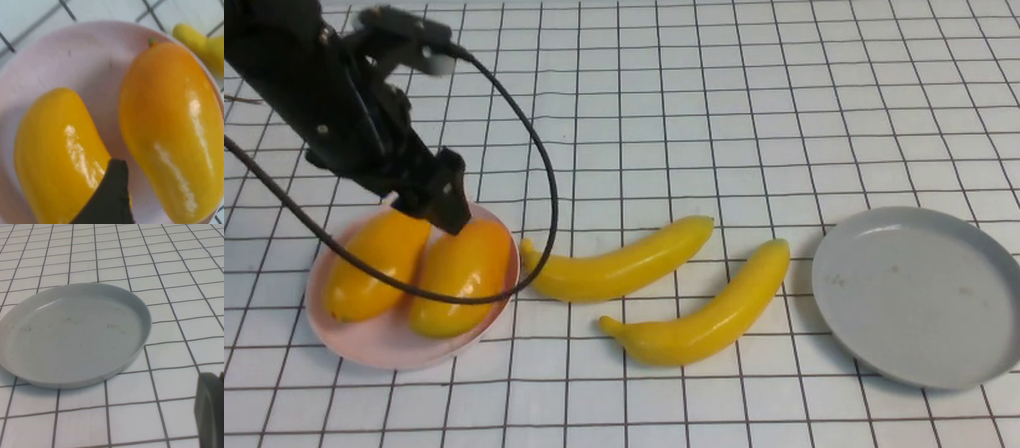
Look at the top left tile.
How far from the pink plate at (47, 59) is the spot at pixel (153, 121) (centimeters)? Around 9.4 centimeters.
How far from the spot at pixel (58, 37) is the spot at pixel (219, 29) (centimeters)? Around 12.4 centimeters.
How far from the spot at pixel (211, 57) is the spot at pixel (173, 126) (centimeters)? Around 7.7 centimeters.
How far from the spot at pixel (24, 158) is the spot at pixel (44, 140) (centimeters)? Around 1.9 centimeters.
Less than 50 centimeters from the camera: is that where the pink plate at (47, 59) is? Yep.
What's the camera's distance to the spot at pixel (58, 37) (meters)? Around 0.212 meters.
